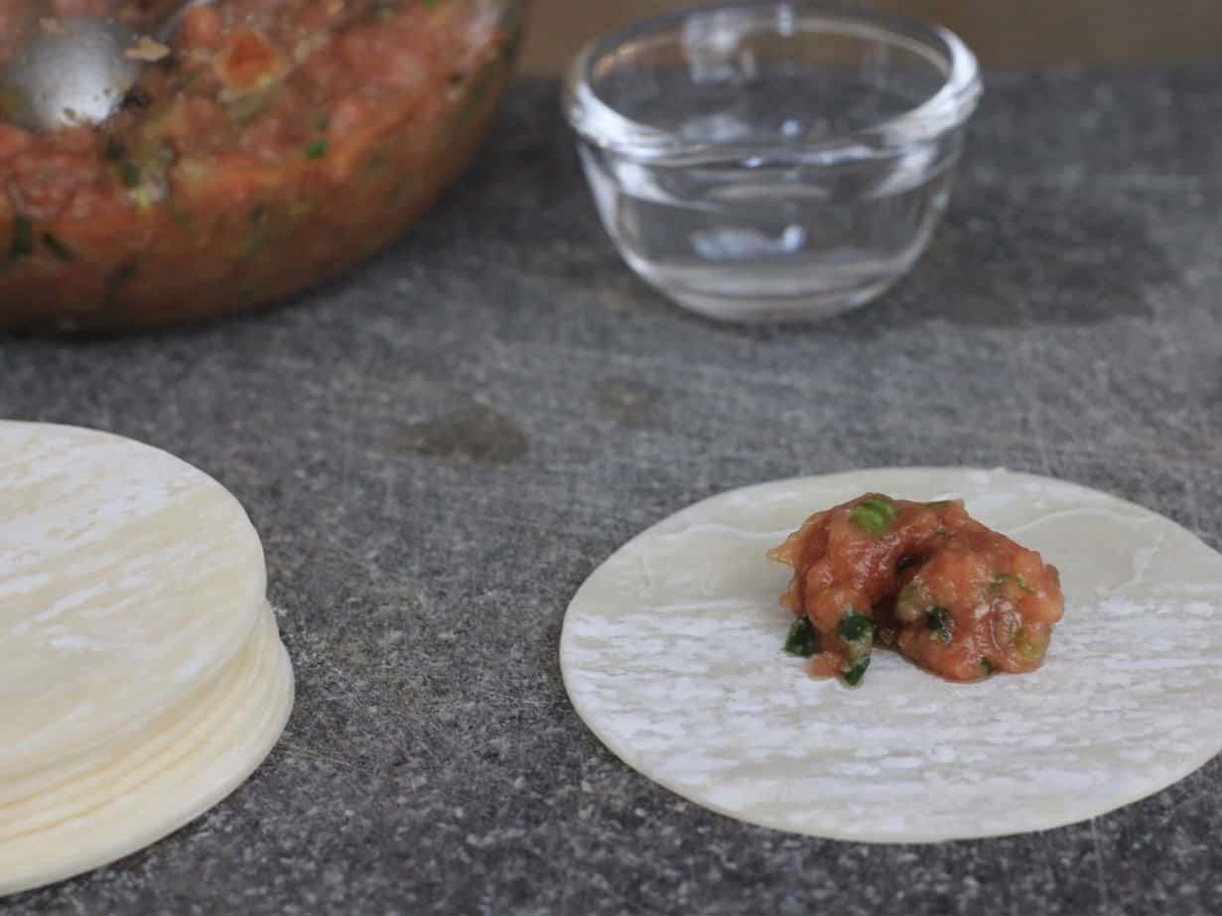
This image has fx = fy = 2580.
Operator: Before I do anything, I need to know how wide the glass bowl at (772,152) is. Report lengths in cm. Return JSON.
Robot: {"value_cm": 7.0}
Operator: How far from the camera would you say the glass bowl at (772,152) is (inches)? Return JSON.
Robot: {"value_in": 17.8}
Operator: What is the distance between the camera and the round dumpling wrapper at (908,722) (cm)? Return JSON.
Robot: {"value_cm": 37.9}
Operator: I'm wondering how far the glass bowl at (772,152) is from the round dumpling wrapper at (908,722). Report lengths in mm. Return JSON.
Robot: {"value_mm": 120}
